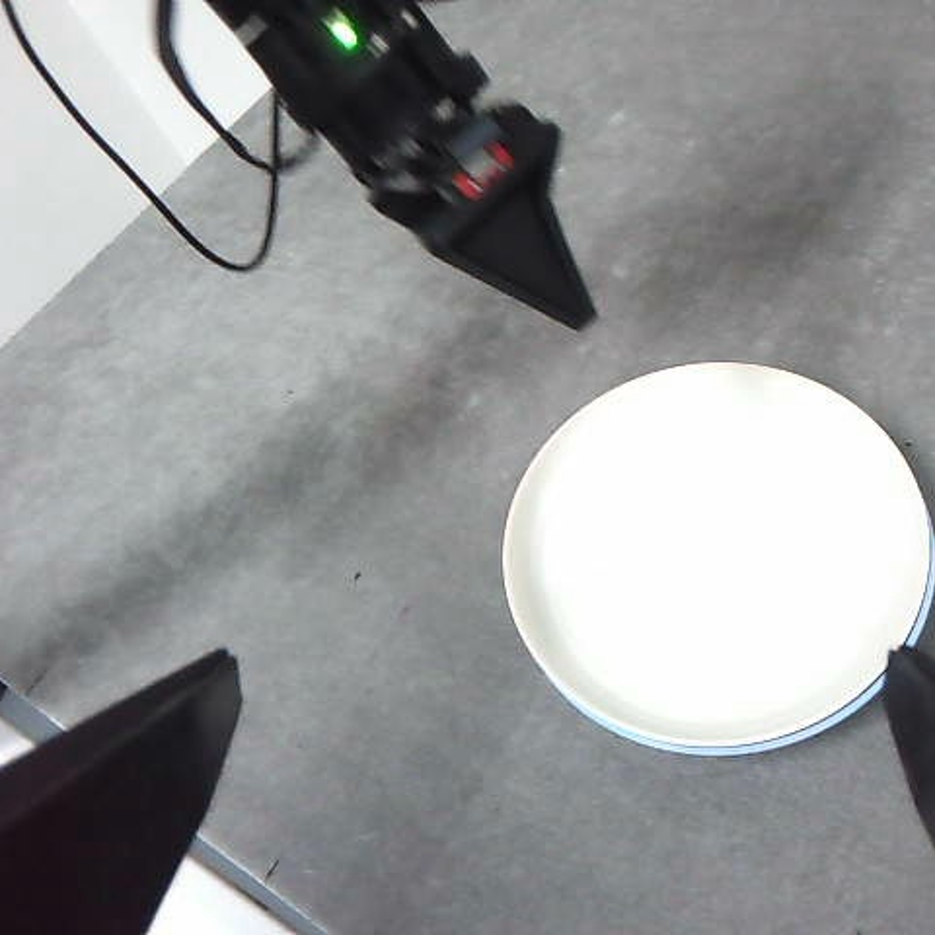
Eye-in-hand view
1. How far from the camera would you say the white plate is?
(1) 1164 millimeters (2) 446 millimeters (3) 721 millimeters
2
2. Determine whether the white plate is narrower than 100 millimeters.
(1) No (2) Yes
1
